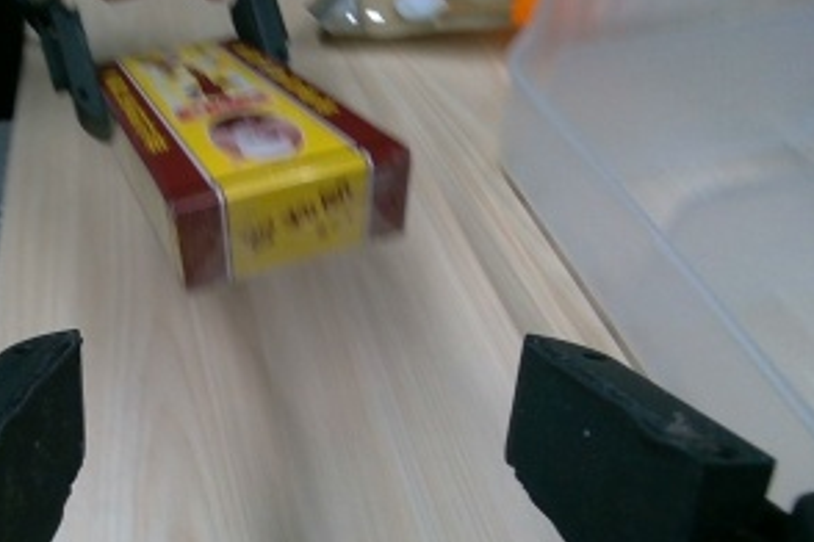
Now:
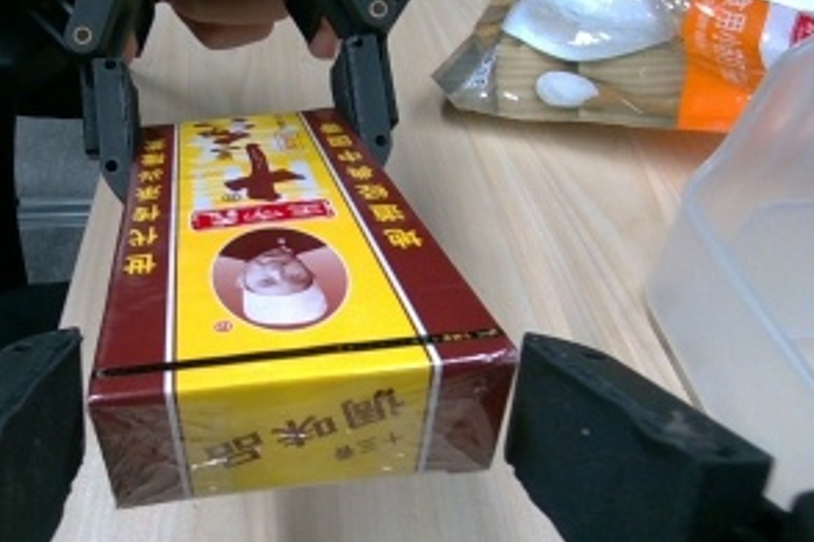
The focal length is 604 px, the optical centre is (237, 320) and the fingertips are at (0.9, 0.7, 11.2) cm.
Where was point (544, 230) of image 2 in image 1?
[414, 122]
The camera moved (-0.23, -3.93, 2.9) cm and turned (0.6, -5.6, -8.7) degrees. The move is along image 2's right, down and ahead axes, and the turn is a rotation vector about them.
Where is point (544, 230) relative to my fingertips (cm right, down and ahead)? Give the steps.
Same point in image 1: (414, 122)
Lens distortion: small
With the camera's turn undone = (414, 122) rotated by (-0.6, 5.6, 8.7) degrees = (508, 156)
Shift in y = 156 − 230 = -74 px
Pixels from centre = 156 − 320 = -164 px
Depth = (focal length × move down − pixels from centre × move ahead) ÷ shift = (604 × (-3.93) − (-164) × 2.9) ÷ (-74) = (-2373.72 − (-475.6)) ÷ (-74) = -1898.12 ÷ (-74) = 25.7 cm
Right of the camera = (x − centre x) × depth ÷ focal length = (544 − 237) × 25.7 ÷ 604 = 13.1 cm
Down from the camera = (y − centre y) × depth ÷ focal length = (230 − 320) × 25.7 ÷ 604 = -3.8 cm
Offset = (right, down, depth) − fingertips = (13.1, -3.8, 25.7) − (0.9, 0.7, 11.2) = (12.2, -4.5, 14.5) cm
Would the fingertips close on that exact spot? no
